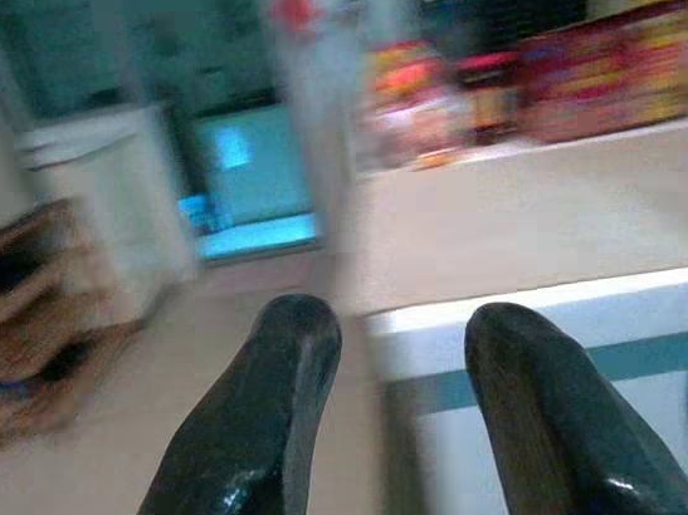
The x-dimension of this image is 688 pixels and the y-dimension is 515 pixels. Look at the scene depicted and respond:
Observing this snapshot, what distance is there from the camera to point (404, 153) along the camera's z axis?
536 millimetres

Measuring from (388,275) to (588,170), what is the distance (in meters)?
0.24

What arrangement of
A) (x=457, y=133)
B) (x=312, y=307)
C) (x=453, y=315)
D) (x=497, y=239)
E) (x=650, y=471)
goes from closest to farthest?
(x=650, y=471), (x=312, y=307), (x=453, y=315), (x=497, y=239), (x=457, y=133)

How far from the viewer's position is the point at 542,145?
20.32 inches

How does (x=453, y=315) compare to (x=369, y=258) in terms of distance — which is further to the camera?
(x=369, y=258)

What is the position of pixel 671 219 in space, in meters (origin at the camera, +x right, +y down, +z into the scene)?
(0.203, -0.024, 0.312)

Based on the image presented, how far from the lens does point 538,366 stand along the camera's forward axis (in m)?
0.07

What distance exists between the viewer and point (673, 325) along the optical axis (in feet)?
0.81

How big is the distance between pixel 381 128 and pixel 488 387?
18.07 inches

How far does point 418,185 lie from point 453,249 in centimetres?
14.7

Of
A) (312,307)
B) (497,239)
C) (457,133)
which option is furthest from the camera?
(457,133)

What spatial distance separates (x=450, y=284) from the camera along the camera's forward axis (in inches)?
11.08

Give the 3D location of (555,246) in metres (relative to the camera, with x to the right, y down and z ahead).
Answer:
(0.126, -0.006, 0.304)

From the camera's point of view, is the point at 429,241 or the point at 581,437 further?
the point at 429,241

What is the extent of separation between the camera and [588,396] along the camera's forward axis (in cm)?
6.4

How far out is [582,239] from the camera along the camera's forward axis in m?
0.31

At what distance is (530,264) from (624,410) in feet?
0.78

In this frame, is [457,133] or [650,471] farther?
[457,133]

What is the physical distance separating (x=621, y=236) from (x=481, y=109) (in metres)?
0.31

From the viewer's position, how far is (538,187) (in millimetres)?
410

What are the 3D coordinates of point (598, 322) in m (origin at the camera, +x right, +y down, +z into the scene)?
(0.125, 0.032, 0.248)

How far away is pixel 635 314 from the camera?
0.25 meters
